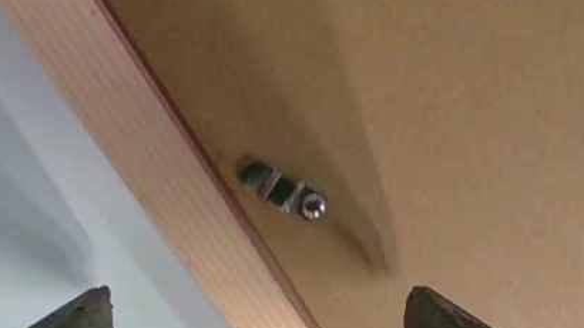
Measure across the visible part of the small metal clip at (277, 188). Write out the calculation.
Actual size ≈ 2.4 cm
Edge pixels: (239, 168), (323, 213)
Size in pixels = √((323 − 239)² + (213 − 168)²) = 95 px
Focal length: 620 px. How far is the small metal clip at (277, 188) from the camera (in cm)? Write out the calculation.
Depth = focal length × actual size / size in pixels = 620 × 2.4 / 95 = 15.7 cm
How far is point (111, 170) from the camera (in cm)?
14.6
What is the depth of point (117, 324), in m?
0.162
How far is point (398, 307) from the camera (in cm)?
17.0
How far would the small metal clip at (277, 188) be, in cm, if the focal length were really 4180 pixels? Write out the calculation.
Depth = focal length × actual size / size in pixels = 4180 × 2.4 / 95 = 105.6 cm
